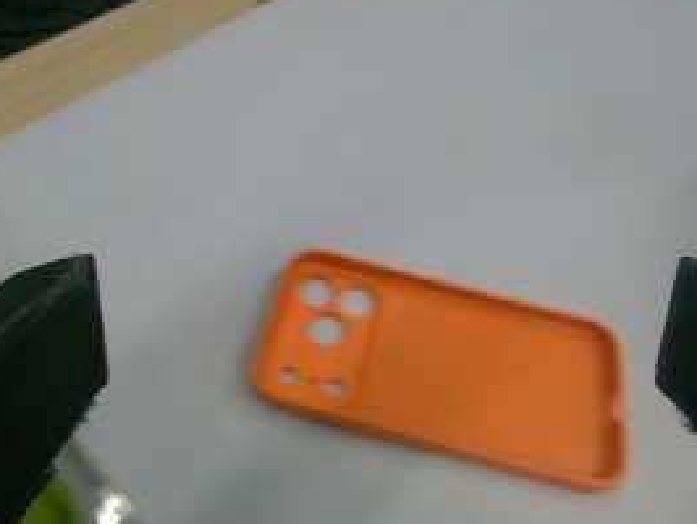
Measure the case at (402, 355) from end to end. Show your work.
Actual size ≈ 15.3 cm
Endpoints: (266, 320), (623, 414)
Size in the image = √((623 - 266)² + (414 - 320)²) = 369 px
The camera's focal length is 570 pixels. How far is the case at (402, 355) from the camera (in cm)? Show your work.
Depth = focal length × actual size / size in the image = 570 × 15.3 / 369 = 23.6 cm
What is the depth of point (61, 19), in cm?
149.0
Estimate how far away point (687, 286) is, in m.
0.080
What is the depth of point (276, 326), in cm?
25.0
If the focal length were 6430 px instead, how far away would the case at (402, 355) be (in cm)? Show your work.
Depth = focal length × actual size / size in the image = 6430 × 15.3 / 369 = 266.6 cm
